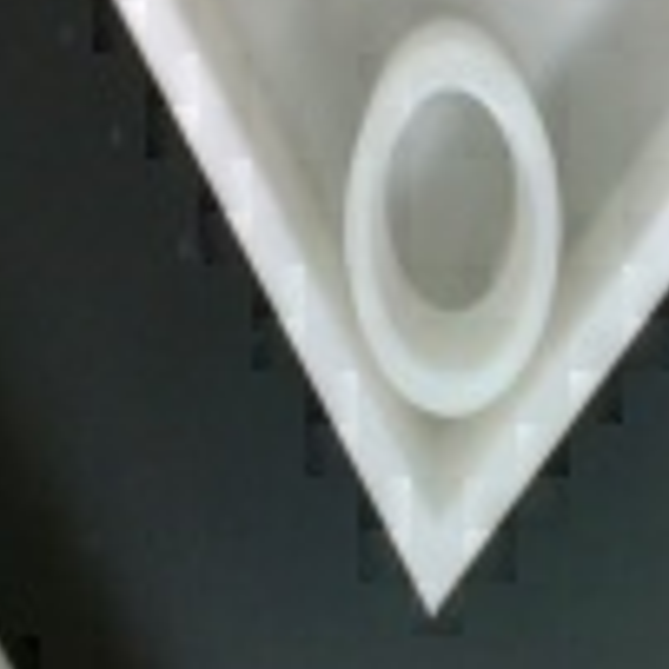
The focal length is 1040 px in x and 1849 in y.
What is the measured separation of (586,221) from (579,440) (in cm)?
2.2

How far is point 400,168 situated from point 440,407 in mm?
28

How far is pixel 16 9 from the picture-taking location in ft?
0.546

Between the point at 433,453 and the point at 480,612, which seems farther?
the point at 480,612

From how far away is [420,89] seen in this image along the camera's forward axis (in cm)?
13.9

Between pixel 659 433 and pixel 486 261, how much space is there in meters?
0.034

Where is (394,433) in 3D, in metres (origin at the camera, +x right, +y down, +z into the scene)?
(0.008, 0.008, 0.143)

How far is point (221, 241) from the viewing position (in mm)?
170

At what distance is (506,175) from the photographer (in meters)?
0.158

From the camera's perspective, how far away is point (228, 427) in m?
0.175

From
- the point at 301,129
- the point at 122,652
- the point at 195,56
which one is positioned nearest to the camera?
the point at 195,56

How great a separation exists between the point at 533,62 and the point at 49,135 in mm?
74

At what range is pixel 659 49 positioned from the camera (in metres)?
0.154

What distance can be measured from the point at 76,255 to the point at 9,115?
0.015 m

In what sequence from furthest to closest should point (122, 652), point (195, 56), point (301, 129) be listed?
point (122, 652) > point (301, 129) > point (195, 56)

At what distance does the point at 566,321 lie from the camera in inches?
5.67

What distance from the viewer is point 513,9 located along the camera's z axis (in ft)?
0.514

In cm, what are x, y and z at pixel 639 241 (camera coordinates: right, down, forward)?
(4.0, -0.7, 13.6)

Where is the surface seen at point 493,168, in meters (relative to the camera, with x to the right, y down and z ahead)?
(0.024, -0.014, 0.158)

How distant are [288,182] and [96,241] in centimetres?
3.7

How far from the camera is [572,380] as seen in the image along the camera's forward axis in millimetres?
140

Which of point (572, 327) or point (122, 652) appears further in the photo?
point (122, 652)
